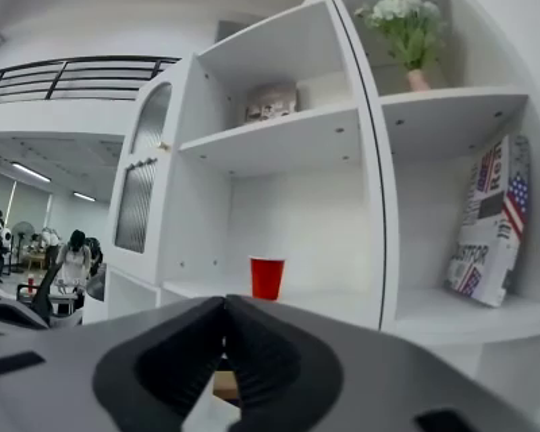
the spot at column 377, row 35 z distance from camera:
0.32 metres
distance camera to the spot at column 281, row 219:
0.57 metres
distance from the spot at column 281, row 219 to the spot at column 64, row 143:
3.32 metres
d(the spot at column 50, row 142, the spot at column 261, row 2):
3.84 metres
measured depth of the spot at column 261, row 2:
2.10 metres
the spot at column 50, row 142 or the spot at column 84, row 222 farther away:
the spot at column 84, row 222
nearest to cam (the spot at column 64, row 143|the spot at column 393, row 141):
the spot at column 393, row 141
